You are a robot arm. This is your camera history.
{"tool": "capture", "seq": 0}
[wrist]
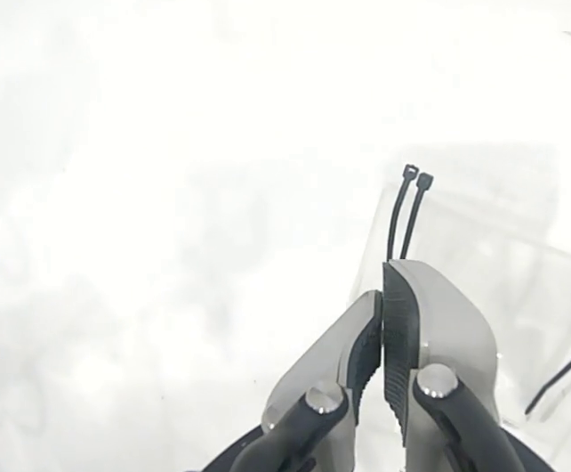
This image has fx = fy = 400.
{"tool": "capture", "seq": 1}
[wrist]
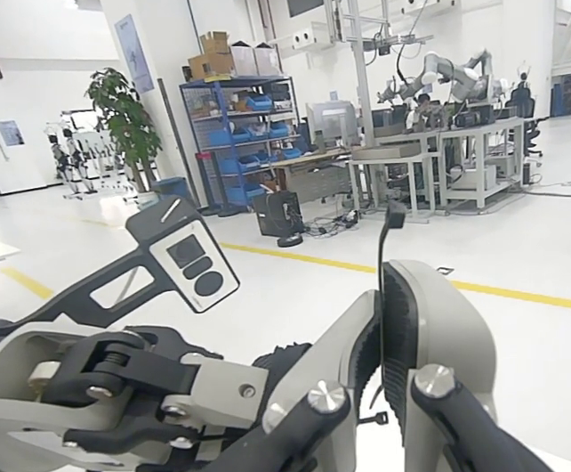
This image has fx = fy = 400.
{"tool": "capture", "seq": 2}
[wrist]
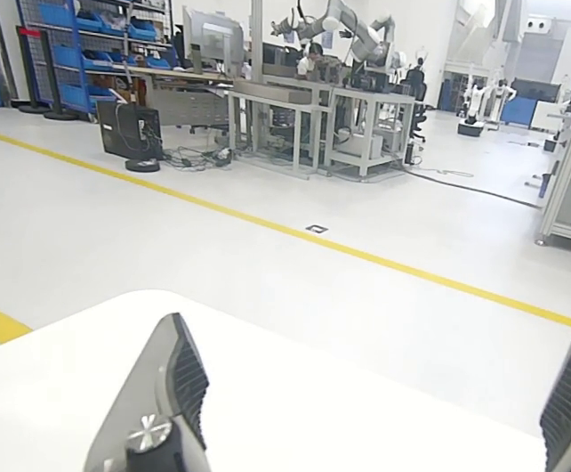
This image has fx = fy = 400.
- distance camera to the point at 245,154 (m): 4.492
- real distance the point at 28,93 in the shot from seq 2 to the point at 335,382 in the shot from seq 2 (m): 5.565
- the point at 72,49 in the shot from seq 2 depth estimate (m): 4.852
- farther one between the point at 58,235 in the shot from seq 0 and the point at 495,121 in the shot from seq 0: point at 58,235 in the shot from seq 0
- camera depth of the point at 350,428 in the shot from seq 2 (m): 0.387
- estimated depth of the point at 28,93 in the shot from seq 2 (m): 5.120
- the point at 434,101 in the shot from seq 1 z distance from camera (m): 4.012
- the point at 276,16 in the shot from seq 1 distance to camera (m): 7.567
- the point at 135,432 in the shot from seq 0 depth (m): 0.291
